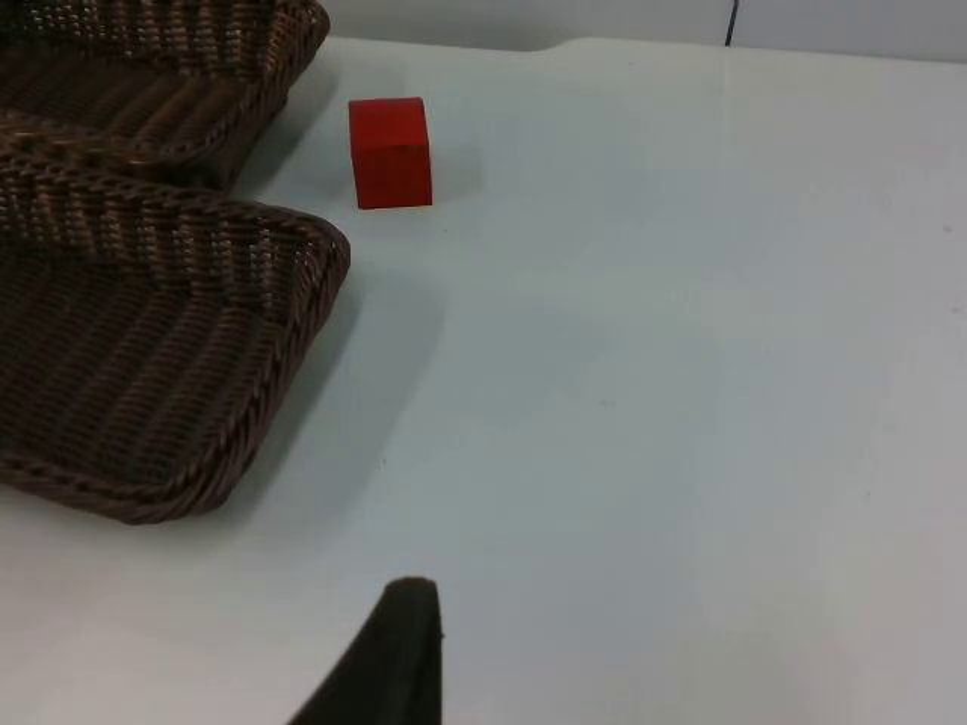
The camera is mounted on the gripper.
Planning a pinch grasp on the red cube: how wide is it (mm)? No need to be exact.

47mm

